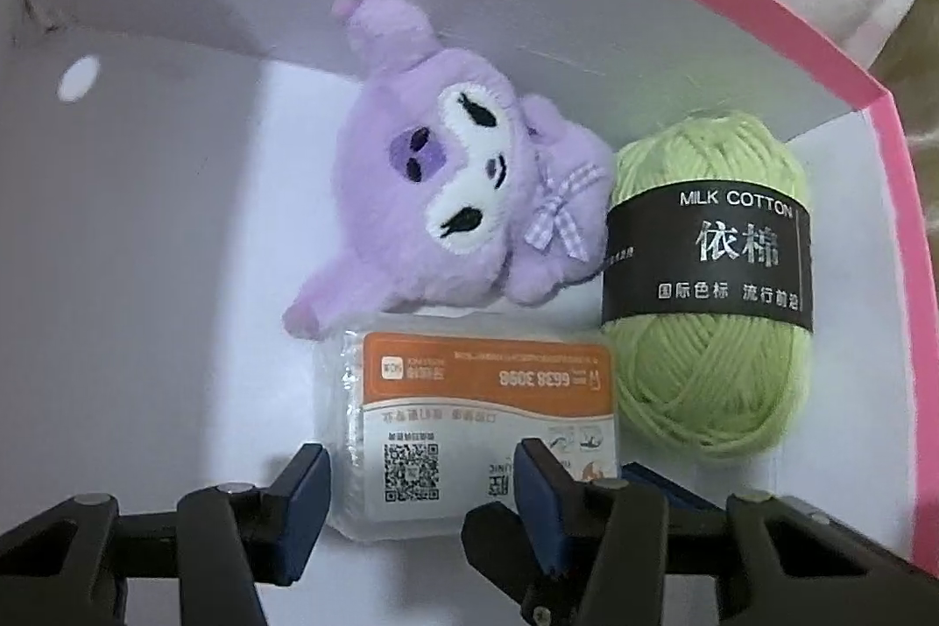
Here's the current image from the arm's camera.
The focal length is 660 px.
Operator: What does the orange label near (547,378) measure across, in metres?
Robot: 0.018m
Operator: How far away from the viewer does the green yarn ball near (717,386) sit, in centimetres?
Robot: 17.7cm
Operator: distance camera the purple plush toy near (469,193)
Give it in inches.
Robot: 7.0in
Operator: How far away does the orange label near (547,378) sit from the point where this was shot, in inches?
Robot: 7.2in
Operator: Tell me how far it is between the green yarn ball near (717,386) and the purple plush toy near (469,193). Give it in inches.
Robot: 3.6in
